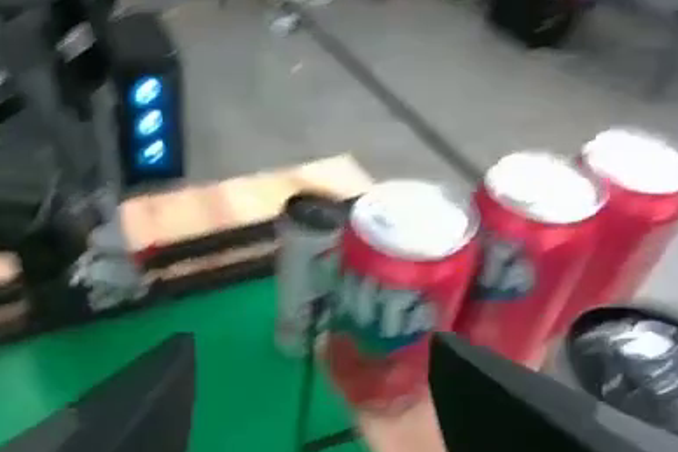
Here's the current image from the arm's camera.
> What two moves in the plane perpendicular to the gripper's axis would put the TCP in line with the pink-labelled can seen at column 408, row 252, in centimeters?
Right by 4.8 centimeters, down by 2.6 centimeters
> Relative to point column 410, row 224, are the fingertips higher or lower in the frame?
Lower
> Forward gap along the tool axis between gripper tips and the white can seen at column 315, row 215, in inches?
13.3 inches
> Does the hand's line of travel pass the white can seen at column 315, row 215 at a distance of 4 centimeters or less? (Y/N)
N
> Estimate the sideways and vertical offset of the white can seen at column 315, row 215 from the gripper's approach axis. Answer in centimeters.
Right by 2.4 centimeters, down by 6.6 centimeters
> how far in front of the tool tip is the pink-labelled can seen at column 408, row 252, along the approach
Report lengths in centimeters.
13.6 centimeters
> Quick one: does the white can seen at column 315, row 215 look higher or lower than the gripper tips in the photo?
Higher
